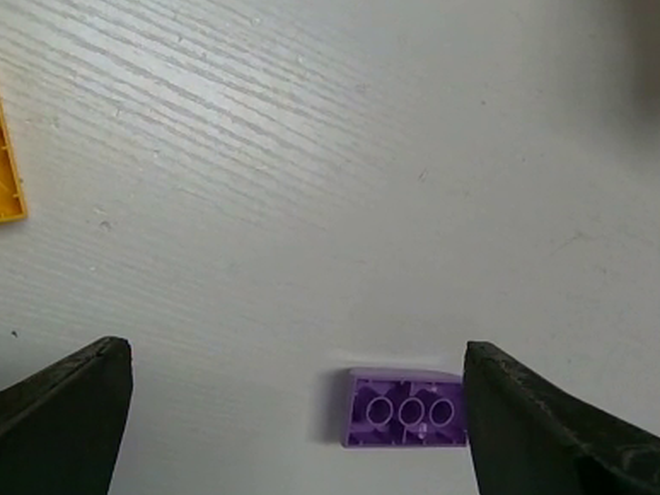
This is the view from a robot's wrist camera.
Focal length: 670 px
Prompt: Hey, is the purple lego at (x=401, y=408) off to the right of your fingertips?
Response: yes

Prompt: Is advancing the gripper 30mm enough to take its fingertips past the purple lego at (x=401, y=408)?
Response: no

